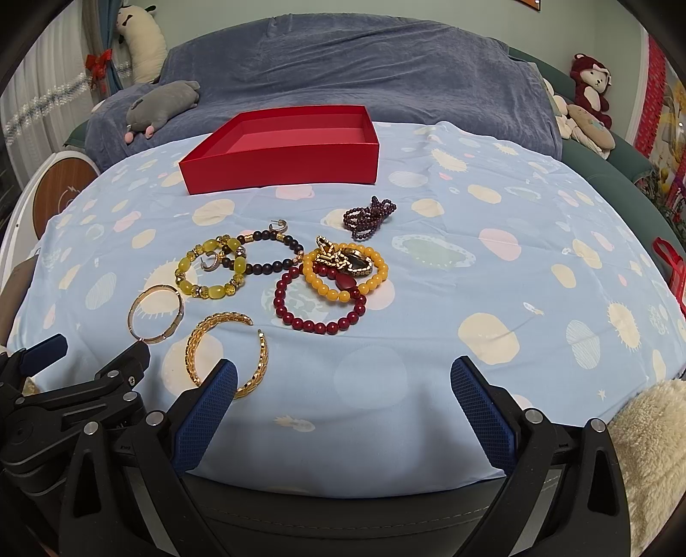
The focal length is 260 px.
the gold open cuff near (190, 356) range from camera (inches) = 6.0
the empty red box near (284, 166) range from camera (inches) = 10.6
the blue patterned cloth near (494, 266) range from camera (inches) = 8.2
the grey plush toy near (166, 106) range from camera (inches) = 31.2
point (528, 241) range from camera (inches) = 9.2
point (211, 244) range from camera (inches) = 8.6
